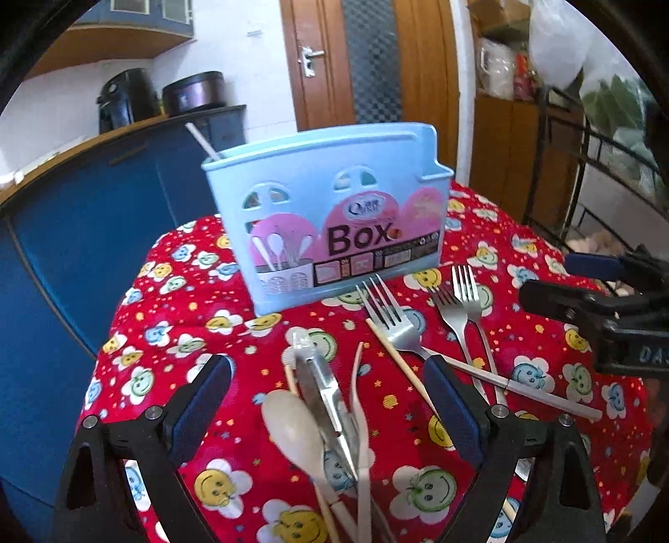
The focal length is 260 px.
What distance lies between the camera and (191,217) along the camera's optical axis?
77.5 centimetres

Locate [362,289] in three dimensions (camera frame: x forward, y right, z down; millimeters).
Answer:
(218, 28, 2)

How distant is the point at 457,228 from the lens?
0.310 meters

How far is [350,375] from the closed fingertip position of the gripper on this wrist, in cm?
4.5

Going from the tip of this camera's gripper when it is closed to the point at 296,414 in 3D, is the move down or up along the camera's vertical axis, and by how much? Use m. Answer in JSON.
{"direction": "down", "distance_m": 0.040}

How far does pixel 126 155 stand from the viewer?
0.430 m

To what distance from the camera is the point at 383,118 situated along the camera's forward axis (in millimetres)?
1107

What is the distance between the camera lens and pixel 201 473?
0.116 m

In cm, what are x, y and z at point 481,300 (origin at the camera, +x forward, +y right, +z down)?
(19.8, 13.2, 1.3)

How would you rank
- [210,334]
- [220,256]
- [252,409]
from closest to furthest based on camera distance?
1. [252,409]
2. [210,334]
3. [220,256]

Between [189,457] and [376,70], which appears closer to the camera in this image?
[189,457]

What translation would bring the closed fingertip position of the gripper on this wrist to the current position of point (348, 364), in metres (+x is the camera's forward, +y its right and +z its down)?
(0.041, 0.013, 0.019)

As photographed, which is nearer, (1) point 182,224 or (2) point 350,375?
(2) point 350,375

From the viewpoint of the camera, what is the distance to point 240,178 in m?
0.146

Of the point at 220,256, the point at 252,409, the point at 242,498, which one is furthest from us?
the point at 220,256

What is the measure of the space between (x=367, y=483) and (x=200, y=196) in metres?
0.969

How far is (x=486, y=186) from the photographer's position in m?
0.983

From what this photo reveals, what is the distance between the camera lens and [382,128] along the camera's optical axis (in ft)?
0.653

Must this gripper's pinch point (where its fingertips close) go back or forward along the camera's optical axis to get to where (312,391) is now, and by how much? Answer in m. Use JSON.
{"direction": "forward", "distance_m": 0.023}

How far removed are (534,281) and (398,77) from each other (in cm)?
136.3

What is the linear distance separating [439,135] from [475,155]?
23.1cm

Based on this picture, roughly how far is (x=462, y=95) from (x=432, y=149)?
1.302 metres

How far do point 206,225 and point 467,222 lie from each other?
397 millimetres

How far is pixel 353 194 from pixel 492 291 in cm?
15.3

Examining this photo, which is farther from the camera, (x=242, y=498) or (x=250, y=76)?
(x=250, y=76)

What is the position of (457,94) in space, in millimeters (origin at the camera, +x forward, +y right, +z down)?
(950, 673, -1011)

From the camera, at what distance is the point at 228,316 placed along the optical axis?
0.765ft
